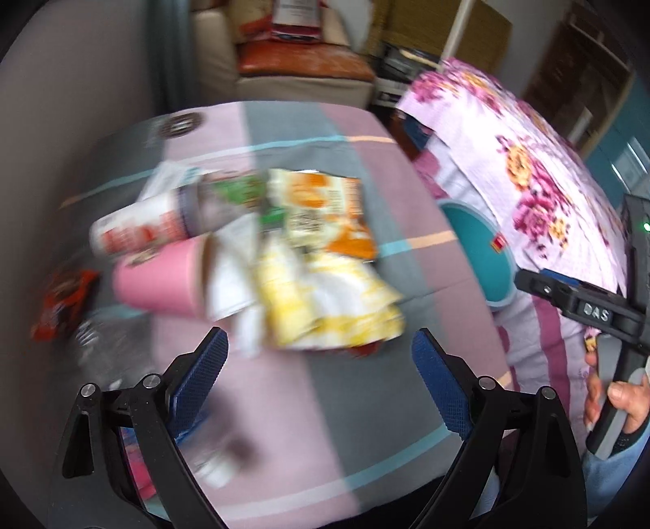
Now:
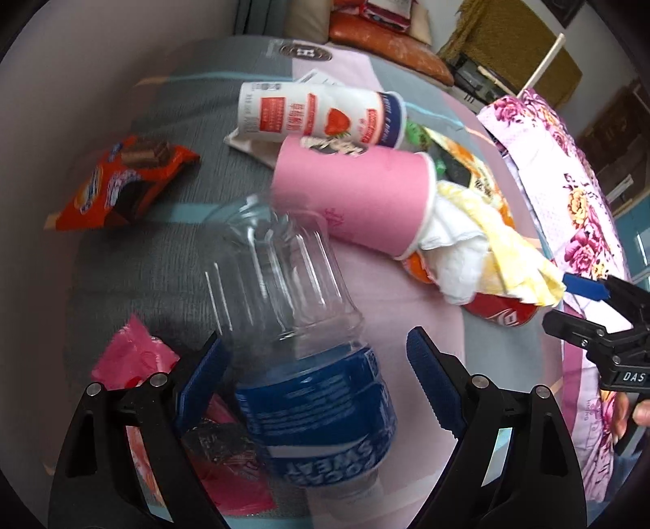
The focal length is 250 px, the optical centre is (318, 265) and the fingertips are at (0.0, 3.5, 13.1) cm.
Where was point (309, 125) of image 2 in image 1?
[133, 242]
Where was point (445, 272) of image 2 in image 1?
[238, 337]
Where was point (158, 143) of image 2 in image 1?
[75, 270]
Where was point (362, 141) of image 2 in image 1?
[169, 240]
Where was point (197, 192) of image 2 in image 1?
[102, 299]
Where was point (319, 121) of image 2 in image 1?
[137, 238]
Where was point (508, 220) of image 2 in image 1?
[355, 243]
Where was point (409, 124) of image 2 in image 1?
[234, 187]
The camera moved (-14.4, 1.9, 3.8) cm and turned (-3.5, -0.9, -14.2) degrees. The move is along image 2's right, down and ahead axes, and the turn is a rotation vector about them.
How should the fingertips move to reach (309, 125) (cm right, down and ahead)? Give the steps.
Match in image 1: (133, 242)
Lens distortion: too large to triangulate
Estimated depth ≈ 14.0 cm
Right of the camera ≈ -0.6 cm
Down from the camera ≈ -8.8 cm
From the fingertips = (right, down, depth) - fingertips = (-0.6, -8.8, 14.0) - (0.0, 3.5, 13.1) = (-0.6, -12.3, 0.9) cm
Between the fingers? no
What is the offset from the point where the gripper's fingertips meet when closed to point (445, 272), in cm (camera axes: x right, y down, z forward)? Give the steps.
Match in image 1: (238, 337)
Lens distortion: too large to triangulate
Estimated depth ≈ 13.6 cm
Right of the camera ≈ 7.7 cm
Down from the camera ≈ 0.5 cm
From the fingertips = (right, down, depth) - fingertips = (7.7, 0.5, 13.6) - (0.0, 3.5, 13.1) = (7.7, -3.0, 0.5) cm
Between the fingers? no
